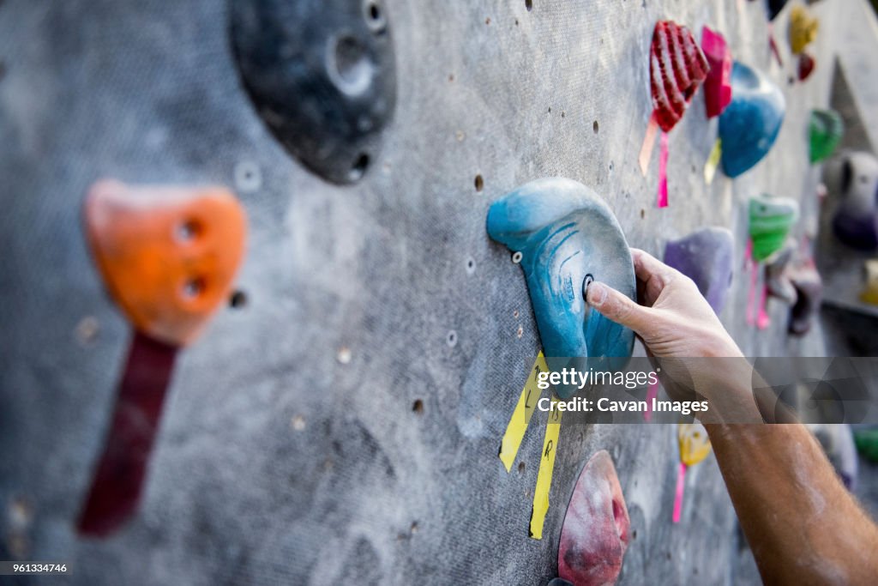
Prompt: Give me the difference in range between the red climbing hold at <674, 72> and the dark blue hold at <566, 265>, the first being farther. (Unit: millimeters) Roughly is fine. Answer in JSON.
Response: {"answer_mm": 310}

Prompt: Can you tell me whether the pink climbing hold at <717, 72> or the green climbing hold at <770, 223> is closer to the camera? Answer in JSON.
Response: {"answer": "pink climbing hold"}

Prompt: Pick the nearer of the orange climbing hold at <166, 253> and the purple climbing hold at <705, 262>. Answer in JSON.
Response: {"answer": "orange climbing hold"}

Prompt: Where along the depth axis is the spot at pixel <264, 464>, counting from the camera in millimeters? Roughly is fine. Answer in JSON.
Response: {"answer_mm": 850}

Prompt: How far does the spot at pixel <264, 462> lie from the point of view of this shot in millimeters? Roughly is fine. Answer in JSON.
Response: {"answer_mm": 850}

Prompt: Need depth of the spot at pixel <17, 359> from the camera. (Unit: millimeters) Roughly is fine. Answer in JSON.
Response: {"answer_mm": 765}

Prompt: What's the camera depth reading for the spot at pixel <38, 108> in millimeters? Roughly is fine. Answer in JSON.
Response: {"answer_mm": 771}

